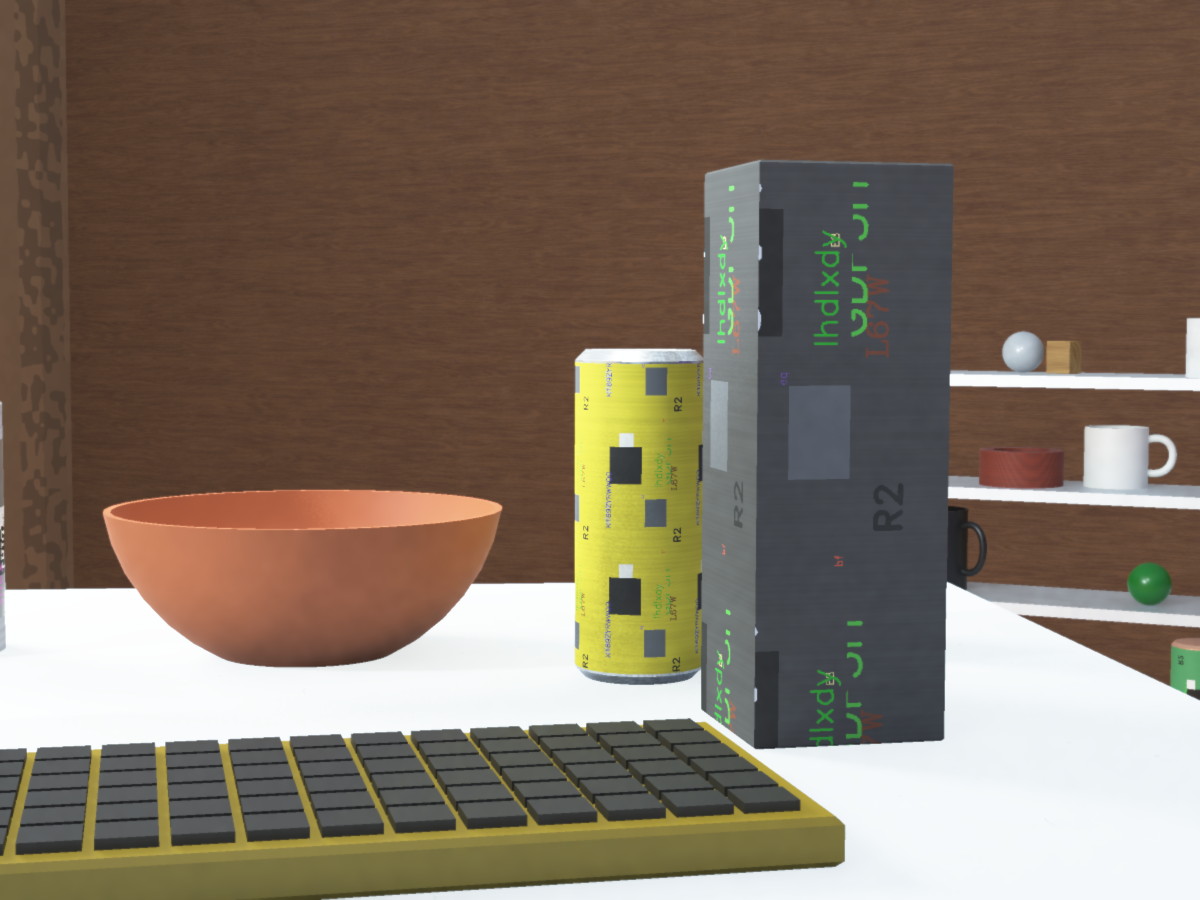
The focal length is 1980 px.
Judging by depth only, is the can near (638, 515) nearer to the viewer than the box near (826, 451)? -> No.
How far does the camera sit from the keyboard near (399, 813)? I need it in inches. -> I'd say 21 in.
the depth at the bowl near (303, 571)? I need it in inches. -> Its depth is about 31 in.
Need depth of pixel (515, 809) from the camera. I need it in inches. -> It's about 21 in away.
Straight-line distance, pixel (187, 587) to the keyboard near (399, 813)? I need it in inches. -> Best guess: 12 in.
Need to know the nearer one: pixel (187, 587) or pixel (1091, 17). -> Pixel (187, 587).
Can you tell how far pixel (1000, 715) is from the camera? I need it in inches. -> The camera is 29 in from pixel (1000, 715).
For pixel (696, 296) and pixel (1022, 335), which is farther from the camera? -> Pixel (696, 296), I'd say.
